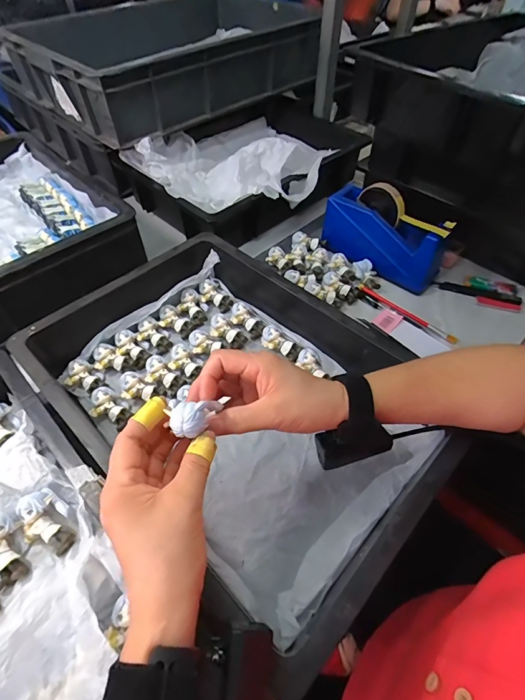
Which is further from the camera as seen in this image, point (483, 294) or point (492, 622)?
point (483, 294)

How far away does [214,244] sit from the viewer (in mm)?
560

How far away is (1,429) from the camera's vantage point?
16.23 inches

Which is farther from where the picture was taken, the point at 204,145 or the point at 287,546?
the point at 204,145

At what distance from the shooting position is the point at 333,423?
302 mm

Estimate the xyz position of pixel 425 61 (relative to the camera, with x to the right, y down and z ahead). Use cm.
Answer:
(26.5, -46.8, 59.7)

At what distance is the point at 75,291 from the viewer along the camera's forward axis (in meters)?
0.553

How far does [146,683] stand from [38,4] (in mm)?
2397

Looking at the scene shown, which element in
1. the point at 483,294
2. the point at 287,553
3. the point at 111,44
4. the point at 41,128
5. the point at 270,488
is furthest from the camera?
the point at 41,128

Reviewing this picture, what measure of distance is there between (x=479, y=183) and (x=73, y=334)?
62.7 cm

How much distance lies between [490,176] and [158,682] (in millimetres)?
641

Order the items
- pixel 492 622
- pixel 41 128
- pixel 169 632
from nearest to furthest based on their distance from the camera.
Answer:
pixel 169 632 < pixel 492 622 < pixel 41 128

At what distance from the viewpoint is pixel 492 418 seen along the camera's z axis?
1.081ft

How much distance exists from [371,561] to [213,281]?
447 millimetres

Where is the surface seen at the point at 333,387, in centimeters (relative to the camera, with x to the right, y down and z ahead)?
(6.1, 3.2, 31.5)

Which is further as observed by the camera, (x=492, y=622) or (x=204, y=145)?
(x=204, y=145)

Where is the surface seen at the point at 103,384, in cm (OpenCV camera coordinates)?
(-20.9, 4.5, 48.3)

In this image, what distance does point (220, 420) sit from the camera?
295mm

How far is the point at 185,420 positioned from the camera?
0.877ft

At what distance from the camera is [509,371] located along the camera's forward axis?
322 mm

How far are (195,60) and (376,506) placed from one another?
0.753 metres

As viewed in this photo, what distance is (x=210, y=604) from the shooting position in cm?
26.7

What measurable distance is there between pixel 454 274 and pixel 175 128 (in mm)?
589
